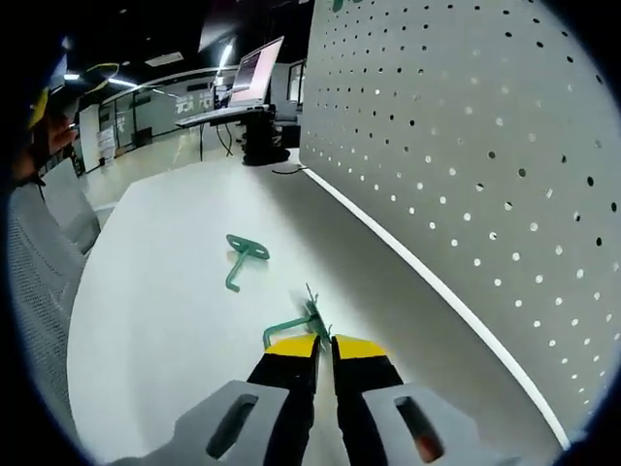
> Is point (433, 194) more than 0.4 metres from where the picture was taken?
no
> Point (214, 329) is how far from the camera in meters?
Estimated at 0.119 metres.
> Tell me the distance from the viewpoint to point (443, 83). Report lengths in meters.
I'd say 0.105 metres.
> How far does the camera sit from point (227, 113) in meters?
0.445 metres.
